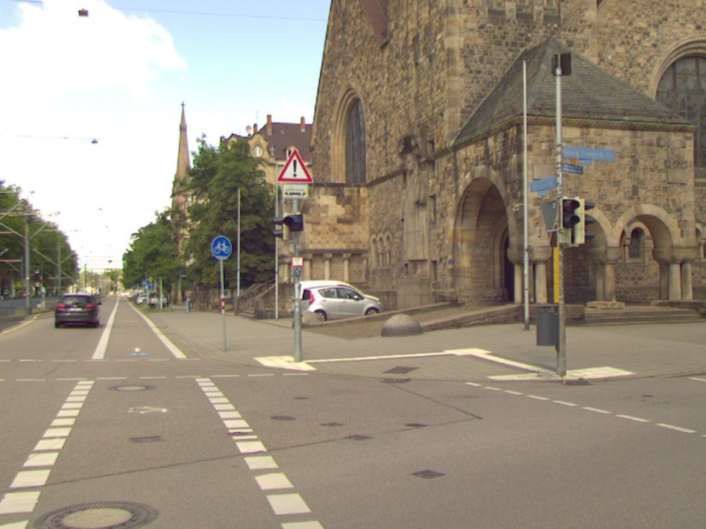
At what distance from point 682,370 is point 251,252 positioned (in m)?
41.3

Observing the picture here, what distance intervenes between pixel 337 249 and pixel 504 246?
425 inches

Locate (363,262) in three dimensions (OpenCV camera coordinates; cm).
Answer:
(53, -10, 3987)

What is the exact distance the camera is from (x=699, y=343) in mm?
17478

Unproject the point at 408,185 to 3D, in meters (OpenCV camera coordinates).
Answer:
(2.43, -3.39, 33.06)

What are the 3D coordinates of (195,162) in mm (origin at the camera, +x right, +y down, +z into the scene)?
(-12420, -7790, 58148)

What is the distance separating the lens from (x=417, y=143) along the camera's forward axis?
32198 mm

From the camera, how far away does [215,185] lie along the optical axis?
5350 centimetres

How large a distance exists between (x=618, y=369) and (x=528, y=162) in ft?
39.1

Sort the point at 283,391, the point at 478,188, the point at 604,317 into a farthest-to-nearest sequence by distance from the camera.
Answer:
the point at 478,188, the point at 604,317, the point at 283,391

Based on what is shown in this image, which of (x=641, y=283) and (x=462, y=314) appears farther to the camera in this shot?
(x=641, y=283)

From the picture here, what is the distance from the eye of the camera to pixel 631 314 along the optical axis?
79.4 ft

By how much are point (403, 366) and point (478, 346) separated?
3739 mm

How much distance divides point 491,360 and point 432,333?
20.2 feet

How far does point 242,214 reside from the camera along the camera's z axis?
51.8 meters

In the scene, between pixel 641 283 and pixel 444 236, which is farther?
pixel 641 283

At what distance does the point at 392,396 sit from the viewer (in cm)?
1062

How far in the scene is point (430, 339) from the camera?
66.1ft

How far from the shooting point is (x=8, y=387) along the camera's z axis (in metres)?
11.7

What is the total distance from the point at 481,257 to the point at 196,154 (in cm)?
3596

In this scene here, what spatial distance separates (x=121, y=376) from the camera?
44.1 feet

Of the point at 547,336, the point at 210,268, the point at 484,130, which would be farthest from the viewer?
the point at 210,268

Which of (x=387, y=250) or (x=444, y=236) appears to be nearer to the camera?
(x=444, y=236)
